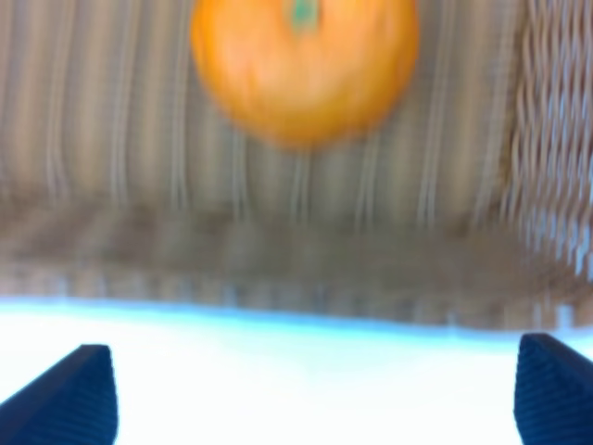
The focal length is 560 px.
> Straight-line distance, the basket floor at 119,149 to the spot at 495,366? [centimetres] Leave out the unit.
19.1
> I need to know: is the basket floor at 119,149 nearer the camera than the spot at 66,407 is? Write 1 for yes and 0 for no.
0
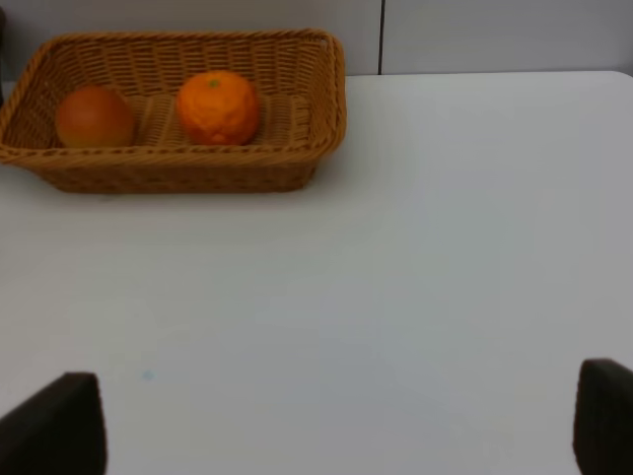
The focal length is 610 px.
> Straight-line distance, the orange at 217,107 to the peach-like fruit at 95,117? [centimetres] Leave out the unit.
10.6
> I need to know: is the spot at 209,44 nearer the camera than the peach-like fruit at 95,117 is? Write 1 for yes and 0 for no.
0
